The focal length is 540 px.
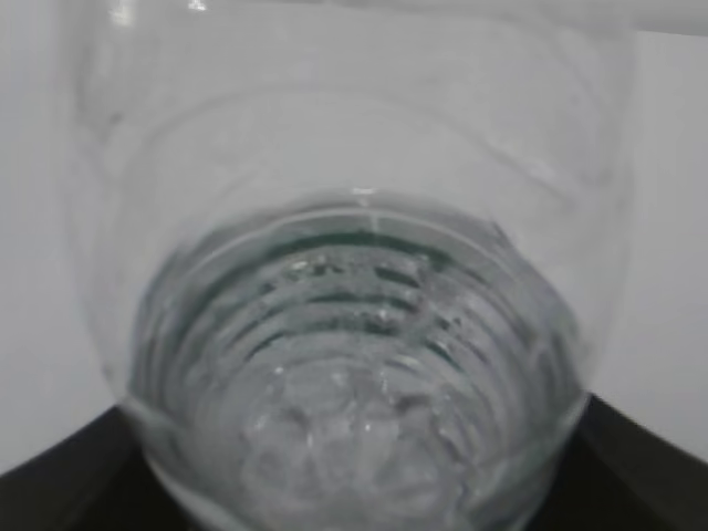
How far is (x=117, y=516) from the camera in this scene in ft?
0.231

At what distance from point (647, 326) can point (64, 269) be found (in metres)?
0.213

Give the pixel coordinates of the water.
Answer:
(354,408)

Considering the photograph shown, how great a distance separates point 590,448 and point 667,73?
0.321m

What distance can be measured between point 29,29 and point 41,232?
238 mm

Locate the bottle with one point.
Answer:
(354, 276)

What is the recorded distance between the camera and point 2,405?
16.6 centimetres

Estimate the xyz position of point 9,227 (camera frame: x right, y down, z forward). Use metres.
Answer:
(-0.144, -0.008, 0.228)

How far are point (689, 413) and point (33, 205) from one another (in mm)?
260

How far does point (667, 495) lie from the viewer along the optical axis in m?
0.064

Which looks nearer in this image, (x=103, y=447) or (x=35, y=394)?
(x=103, y=447)

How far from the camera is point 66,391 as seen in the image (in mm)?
170

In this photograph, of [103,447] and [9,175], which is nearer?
[103,447]

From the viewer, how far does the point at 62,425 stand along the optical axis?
161 mm

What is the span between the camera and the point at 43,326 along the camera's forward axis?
0.189 m

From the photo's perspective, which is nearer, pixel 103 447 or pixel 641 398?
pixel 103 447

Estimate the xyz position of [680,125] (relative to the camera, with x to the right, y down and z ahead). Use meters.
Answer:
(0.167, -0.062, 0.281)

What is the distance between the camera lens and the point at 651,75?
12.74 inches

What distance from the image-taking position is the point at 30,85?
0.322 m
